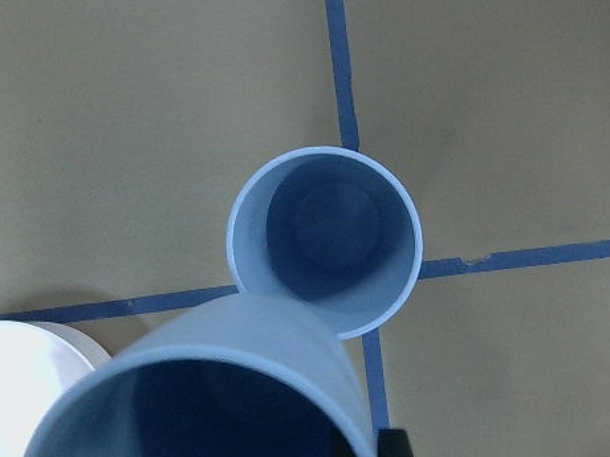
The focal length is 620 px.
[request] the surface at (414, 225) or the surface at (370, 387) nearer to camera
Options: the surface at (370, 387) | the surface at (414, 225)
[reply] the surface at (414, 225)
[request] More than 64 centimetres between the camera and the surface at (602, 134)?
Options: Yes | No
[reply] No
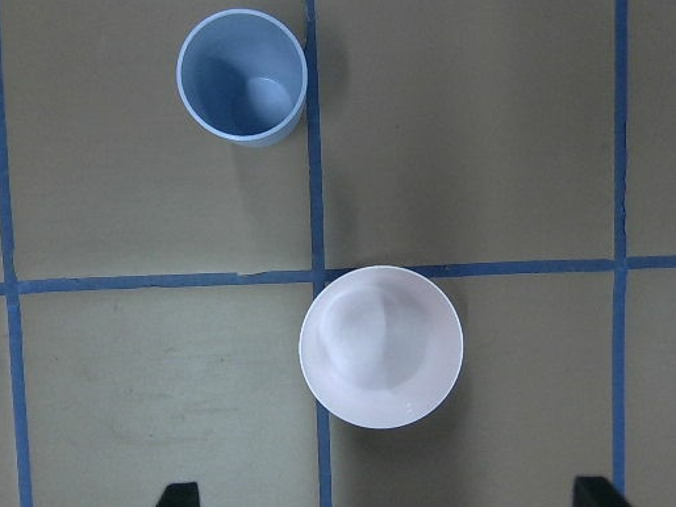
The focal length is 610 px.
[request] the surface at (201, 41) or the surface at (249, 241) nearer to camera
Options: the surface at (249, 241) | the surface at (201, 41)
[reply] the surface at (201, 41)
[request] More than 30 centimetres between the camera and the surface at (368, 227)?
Options: Yes | No
[reply] Yes
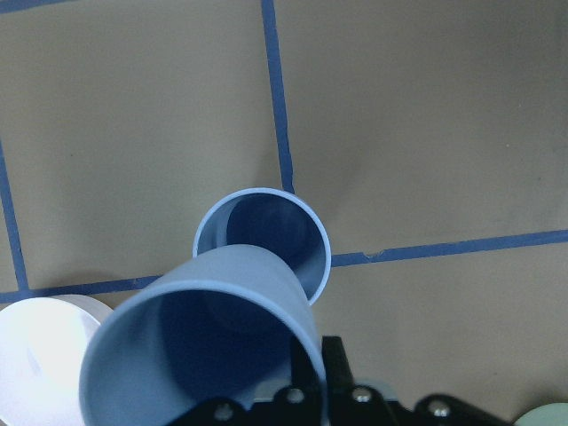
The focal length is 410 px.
[request] More than 25 centimetres between the camera and the surface at (9, 94)?
Options: No | Yes
[reply] Yes
